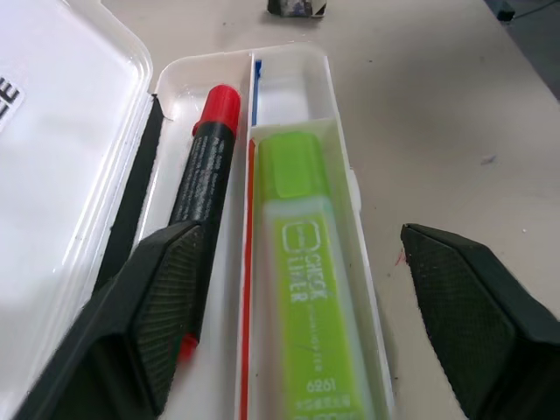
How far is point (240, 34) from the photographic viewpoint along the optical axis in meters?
0.245

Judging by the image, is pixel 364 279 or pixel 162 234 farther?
pixel 364 279

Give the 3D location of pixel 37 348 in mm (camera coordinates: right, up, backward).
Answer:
(-76, -43, -108)

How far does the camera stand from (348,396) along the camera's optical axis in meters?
0.089

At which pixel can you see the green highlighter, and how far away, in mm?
(310, 288), 106 mm

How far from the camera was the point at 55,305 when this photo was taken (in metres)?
0.116

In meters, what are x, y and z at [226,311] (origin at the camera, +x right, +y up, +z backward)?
(-0.019, -0.037, -0.128)

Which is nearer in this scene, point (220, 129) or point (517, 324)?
point (517, 324)

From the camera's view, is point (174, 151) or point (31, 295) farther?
point (174, 151)

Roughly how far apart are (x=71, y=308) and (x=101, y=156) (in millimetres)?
65

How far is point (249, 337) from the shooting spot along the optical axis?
115mm

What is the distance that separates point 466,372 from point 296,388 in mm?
44

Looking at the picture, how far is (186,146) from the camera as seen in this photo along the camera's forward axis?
0.582 ft

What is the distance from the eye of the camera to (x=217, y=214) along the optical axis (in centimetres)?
14.0

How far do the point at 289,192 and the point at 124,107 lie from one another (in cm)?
9.9

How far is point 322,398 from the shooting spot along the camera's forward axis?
9.0 cm

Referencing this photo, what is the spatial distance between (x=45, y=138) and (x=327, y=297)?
0.387 ft

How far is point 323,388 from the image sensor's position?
0.301 feet
